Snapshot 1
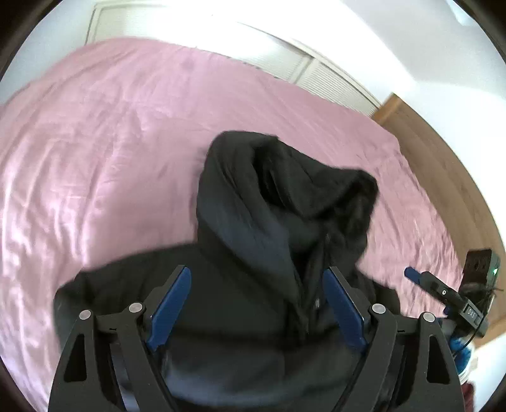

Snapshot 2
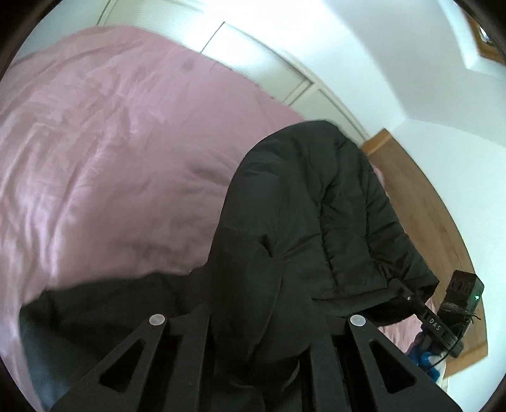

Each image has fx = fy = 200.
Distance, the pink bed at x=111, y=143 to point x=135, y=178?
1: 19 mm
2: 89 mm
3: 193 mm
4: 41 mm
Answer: 2
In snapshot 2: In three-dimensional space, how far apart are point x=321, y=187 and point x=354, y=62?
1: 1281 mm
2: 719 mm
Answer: 1
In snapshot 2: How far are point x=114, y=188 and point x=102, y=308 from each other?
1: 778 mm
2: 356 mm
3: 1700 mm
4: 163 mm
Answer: 4
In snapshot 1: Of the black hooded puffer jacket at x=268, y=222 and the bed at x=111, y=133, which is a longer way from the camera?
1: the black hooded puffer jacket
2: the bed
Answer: 2
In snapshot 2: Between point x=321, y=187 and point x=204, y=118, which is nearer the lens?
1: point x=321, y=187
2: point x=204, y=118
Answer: 1
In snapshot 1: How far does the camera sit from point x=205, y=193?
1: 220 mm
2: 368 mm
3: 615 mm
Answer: 1
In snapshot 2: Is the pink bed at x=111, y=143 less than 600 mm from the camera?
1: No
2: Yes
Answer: 2
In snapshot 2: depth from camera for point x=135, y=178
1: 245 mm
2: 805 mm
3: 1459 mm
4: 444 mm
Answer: 1
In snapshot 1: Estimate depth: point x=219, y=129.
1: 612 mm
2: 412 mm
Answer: 2
